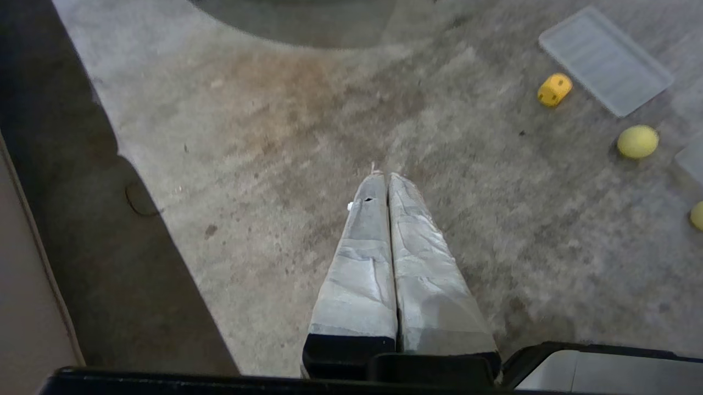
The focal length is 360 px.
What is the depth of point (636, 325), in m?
0.647
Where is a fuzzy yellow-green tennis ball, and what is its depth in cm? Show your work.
Location: (638, 141)
Edge pixels: (637, 125), (637, 158)
Apparent size = 158 − 125 = 33 px
Actual size ≈ 6.8 cm
Distance from the camera = focal length × actual size ÷ apparent size = 360 × 6.8 ÷ 33 = 74.2 cm
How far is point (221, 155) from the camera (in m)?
0.748
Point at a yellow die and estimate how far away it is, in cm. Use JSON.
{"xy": [555, 88], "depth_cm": 75.4}
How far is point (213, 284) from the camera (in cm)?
66.1
